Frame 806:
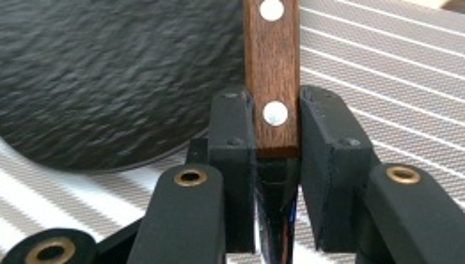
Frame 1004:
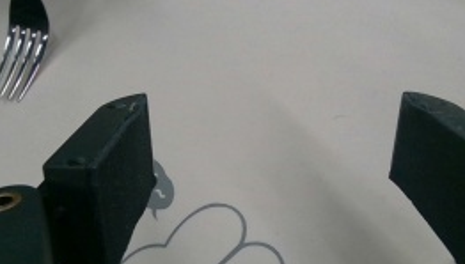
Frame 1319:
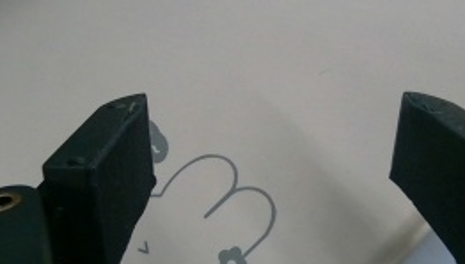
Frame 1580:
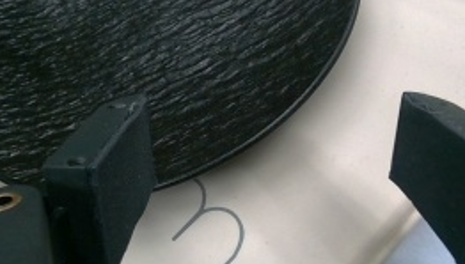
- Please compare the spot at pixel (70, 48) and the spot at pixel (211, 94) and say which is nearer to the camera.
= spot at pixel (211, 94)
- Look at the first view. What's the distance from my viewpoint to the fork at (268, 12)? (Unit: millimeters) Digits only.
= 96
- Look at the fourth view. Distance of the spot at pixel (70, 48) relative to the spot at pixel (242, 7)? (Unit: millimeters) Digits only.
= 94
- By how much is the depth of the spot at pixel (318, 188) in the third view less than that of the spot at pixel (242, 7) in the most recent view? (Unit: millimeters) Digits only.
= 40
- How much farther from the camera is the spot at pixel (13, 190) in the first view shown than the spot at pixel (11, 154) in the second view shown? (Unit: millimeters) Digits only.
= 34
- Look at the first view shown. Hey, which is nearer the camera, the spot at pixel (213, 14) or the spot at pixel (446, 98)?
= spot at pixel (446, 98)
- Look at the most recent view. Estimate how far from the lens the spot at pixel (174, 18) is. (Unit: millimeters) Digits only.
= 197
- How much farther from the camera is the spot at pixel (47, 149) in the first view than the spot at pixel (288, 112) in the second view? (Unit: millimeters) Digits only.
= 45
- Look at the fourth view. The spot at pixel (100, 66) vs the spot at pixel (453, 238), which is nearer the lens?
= spot at pixel (453, 238)
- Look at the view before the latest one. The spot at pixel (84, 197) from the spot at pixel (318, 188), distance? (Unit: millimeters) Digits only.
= 96
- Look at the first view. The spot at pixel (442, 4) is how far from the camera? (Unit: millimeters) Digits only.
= 237
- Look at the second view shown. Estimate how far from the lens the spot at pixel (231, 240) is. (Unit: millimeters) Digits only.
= 150
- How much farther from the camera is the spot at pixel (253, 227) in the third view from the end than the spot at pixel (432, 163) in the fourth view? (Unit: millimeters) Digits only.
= 64
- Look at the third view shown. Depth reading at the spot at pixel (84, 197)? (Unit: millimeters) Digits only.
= 71
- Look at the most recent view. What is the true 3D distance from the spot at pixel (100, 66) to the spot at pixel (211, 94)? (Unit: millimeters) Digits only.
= 67
